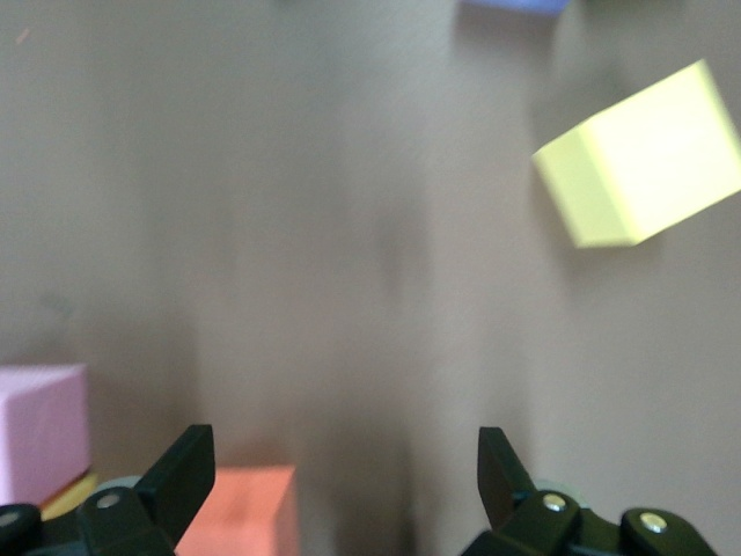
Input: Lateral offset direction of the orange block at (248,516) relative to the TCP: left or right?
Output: left
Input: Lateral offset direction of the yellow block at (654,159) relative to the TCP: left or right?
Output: right
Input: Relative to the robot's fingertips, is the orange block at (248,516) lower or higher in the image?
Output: lower
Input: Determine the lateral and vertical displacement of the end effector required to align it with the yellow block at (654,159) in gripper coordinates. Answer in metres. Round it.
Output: 0.14 m to the right; 0.12 m up
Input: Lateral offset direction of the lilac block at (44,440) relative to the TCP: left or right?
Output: left
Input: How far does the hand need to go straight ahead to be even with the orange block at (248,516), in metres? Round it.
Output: 0.05 m
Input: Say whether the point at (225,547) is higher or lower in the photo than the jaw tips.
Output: lower
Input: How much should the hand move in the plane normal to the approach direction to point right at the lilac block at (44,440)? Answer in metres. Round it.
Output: 0.16 m to the left; 0.03 m down
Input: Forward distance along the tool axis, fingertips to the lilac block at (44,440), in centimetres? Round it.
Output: 7 cm
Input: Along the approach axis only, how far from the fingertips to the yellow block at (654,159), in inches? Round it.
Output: 2 in
